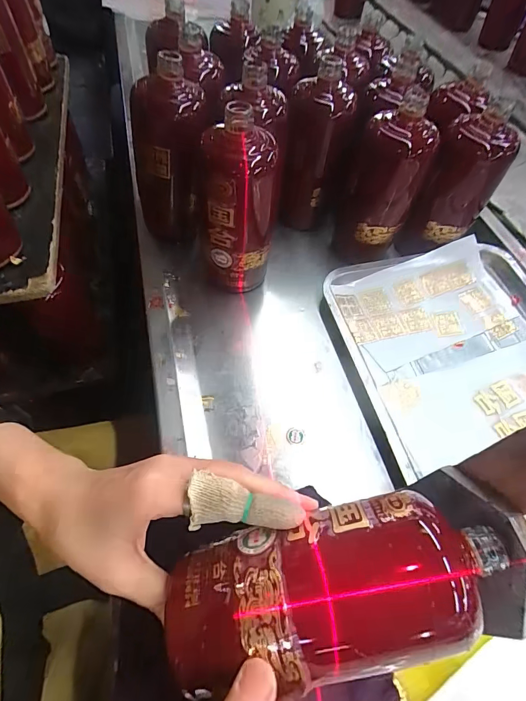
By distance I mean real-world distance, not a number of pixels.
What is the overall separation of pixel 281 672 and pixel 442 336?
0.37 meters

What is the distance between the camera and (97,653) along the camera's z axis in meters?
0.30

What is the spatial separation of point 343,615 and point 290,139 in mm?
451

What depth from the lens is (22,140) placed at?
1.633 ft

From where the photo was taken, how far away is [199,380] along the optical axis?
0.39 m

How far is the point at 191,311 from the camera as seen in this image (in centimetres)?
43.1

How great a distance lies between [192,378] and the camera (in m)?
0.39

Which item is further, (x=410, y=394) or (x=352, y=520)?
(x=410, y=394)

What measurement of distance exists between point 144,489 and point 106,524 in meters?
0.03

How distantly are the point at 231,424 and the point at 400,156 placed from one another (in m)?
0.34

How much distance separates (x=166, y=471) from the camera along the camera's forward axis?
8.87 inches

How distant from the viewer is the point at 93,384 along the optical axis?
0.57m

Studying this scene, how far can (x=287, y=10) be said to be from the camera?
990 millimetres

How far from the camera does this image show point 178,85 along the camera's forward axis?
373 millimetres

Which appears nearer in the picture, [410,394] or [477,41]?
[410,394]

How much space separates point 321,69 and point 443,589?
48.3cm

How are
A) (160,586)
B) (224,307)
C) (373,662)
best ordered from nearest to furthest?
(373,662), (160,586), (224,307)

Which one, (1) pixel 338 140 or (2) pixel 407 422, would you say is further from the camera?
(1) pixel 338 140

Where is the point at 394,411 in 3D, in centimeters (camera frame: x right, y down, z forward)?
(13.6, 6.3, 38.2)

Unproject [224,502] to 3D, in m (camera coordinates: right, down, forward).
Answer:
(-0.022, 0.086, 0.210)

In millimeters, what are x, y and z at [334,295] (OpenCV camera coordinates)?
(87, -66, 449)

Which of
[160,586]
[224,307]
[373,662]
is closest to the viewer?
[373,662]

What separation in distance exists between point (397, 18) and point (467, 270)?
3.093 ft
